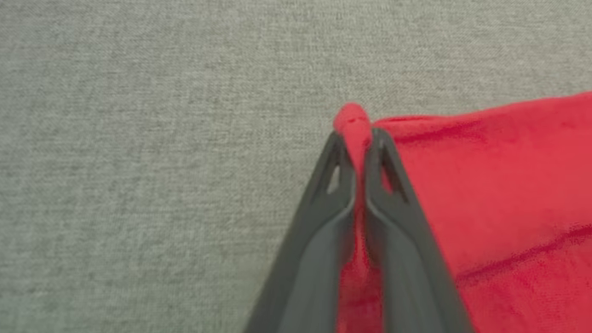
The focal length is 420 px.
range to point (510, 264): 4.3 inches.
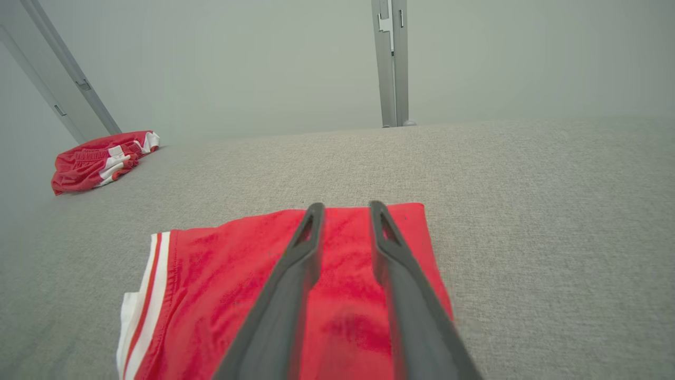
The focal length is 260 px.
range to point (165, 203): 13.1 inches.
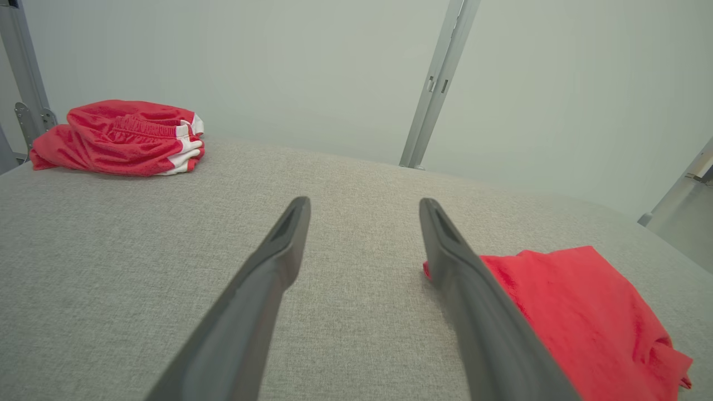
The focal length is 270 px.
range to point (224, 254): 9.4 inches.
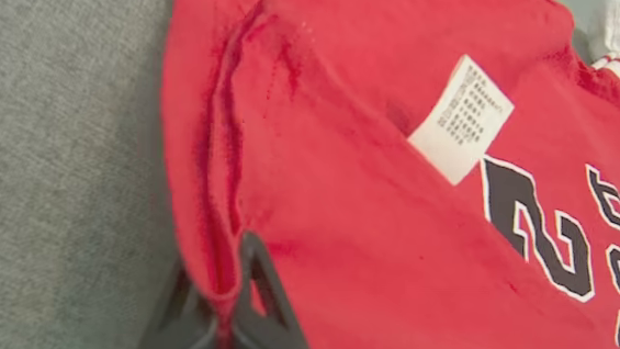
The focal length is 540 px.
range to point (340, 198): 6.6 inches.
